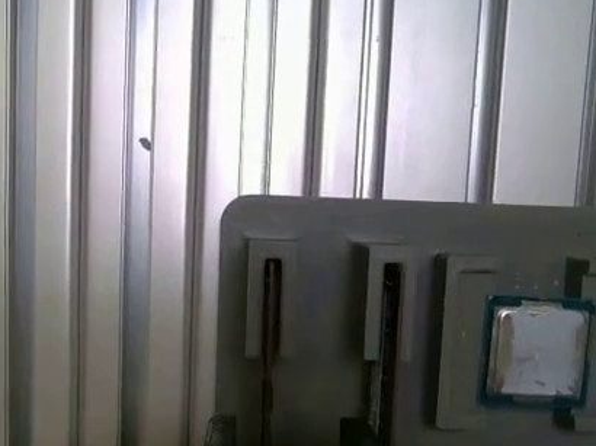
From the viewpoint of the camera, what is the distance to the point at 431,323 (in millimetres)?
194

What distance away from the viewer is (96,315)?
195 mm

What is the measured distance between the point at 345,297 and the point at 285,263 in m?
0.031

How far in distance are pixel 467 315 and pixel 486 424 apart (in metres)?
0.041

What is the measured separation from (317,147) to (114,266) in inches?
3.22

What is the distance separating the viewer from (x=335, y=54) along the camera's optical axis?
203 mm

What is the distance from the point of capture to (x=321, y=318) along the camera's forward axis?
192mm

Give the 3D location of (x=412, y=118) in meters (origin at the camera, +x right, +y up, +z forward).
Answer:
(0.039, 0.035, 0.205)

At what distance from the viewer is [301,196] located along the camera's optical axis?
7.63 inches

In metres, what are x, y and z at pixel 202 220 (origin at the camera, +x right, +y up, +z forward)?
(-0.033, 0.001, 0.199)

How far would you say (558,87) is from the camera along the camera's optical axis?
211 mm

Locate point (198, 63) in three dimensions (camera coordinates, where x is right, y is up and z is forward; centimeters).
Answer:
(-3.4, 5.4, 19.8)

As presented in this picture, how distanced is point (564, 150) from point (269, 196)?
10.5cm

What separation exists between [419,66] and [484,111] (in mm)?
28

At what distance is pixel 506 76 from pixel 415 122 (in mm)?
35

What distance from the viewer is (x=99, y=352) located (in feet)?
0.639

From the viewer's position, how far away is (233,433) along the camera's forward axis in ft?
0.472

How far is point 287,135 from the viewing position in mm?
201
